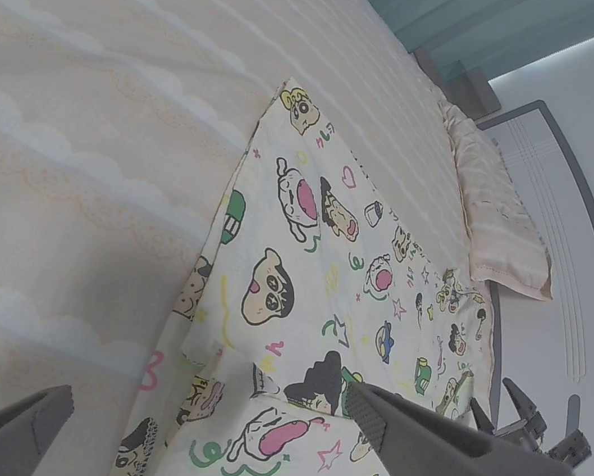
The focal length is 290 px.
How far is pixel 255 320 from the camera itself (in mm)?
163

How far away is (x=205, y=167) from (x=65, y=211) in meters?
0.09

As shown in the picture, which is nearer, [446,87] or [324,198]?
[324,198]

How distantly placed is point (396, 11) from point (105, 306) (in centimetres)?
166.2

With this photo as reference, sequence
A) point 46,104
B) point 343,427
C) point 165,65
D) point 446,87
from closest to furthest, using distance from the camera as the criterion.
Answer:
point 46,104 < point 165,65 < point 343,427 < point 446,87

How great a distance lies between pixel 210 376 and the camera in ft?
0.44

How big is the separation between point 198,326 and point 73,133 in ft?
0.38

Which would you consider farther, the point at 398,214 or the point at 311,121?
the point at 398,214

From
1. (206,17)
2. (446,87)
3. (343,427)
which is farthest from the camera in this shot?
(446,87)

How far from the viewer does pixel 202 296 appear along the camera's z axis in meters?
0.14

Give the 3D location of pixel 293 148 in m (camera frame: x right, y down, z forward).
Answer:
(-0.001, -0.071, 0.230)

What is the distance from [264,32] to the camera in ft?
0.89

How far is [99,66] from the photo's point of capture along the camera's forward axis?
4.99 inches

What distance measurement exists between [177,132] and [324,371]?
6.98 inches

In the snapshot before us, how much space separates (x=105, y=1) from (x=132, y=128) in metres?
0.11

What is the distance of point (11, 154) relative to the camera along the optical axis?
0.09 meters

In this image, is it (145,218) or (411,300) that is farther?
(411,300)

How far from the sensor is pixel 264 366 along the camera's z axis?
158 millimetres

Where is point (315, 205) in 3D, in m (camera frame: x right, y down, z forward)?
(0.015, -0.025, 0.231)

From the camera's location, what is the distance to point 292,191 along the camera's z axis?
0.22 m

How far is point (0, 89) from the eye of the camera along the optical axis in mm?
83

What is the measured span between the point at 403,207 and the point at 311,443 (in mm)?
327

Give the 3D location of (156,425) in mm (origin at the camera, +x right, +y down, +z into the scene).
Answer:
(-60, 88, 109)
